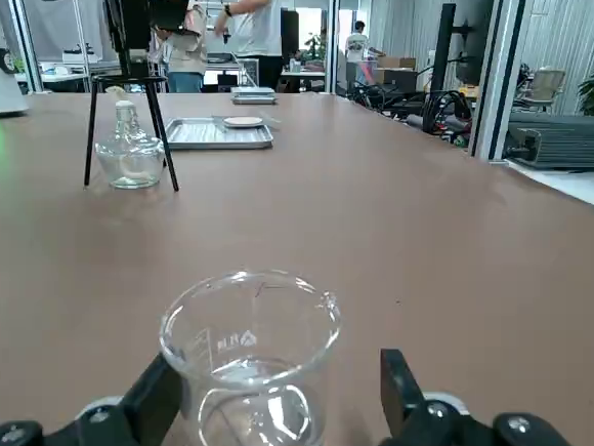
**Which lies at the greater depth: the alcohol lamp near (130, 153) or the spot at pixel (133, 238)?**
the alcohol lamp near (130, 153)

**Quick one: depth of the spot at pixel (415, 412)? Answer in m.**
roughly 0.099 meters

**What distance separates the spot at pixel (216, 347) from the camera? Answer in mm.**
roughly 158 millimeters

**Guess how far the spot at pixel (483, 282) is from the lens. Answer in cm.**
roughly 29.4 centimeters

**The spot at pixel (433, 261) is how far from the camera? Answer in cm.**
roughly 32.1 centimeters

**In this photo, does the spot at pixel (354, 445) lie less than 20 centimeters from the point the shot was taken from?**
yep

